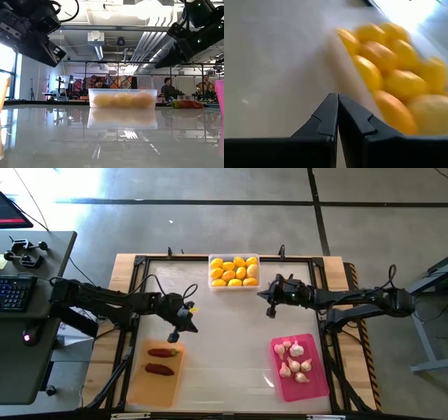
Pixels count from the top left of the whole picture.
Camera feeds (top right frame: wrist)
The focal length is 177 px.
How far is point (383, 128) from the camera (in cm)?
6.3
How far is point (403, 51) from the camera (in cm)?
30.8
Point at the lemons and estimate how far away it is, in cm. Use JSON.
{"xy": [401, 81], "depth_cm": 26.1}
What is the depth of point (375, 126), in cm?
6.5
